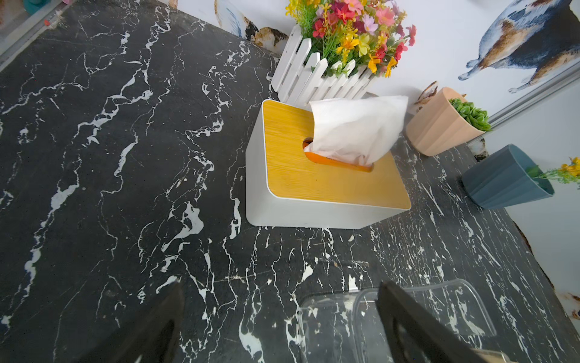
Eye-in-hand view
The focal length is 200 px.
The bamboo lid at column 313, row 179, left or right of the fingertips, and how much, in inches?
1.3 inches right

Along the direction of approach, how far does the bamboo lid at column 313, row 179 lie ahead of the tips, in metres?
0.135 metres

